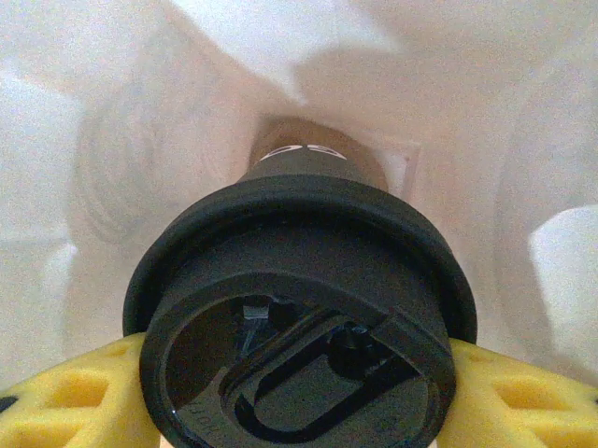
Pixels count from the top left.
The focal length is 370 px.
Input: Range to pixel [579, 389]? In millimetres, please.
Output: 67 millimetres.
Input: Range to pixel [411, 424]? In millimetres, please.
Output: 81 millimetres.
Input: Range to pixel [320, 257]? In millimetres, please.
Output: 72 millimetres.
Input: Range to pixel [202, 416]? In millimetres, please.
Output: 85 millimetres.
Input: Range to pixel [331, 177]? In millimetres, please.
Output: 83 millimetres.
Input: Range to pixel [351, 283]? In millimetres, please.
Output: 68 millimetres.
